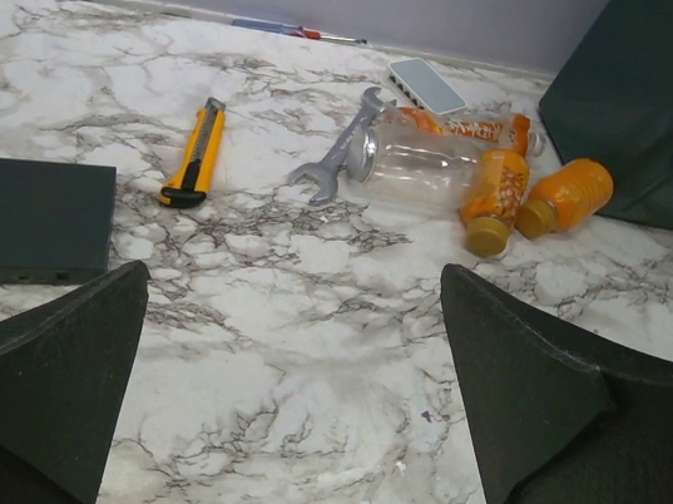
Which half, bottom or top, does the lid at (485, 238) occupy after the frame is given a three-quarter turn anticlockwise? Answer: bottom
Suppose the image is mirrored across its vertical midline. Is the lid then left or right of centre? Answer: left
